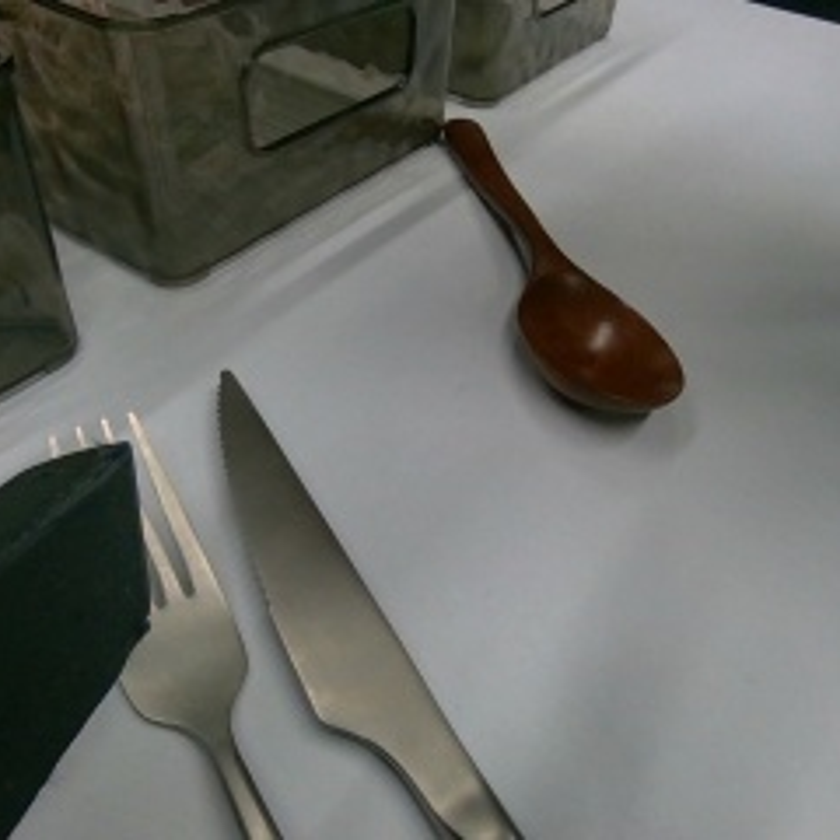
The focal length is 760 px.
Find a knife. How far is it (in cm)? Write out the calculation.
Pixel: (365, 687)
Edges: (288, 655), (374, 602)
Size in the image = sqrt((374 - 288)^2 + (655 - 602)^2) = 101 px
Real size ≈ 2.0 cm
Depth = focal length * real size / size in the image = 760 * 2.0 / 101 = 15.0 cm
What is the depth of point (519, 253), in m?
0.265
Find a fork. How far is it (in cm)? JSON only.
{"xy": [190, 663], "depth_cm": 14.9}
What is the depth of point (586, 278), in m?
0.229
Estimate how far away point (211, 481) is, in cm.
18.3
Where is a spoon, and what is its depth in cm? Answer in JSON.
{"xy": [600, 355], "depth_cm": 20.6}
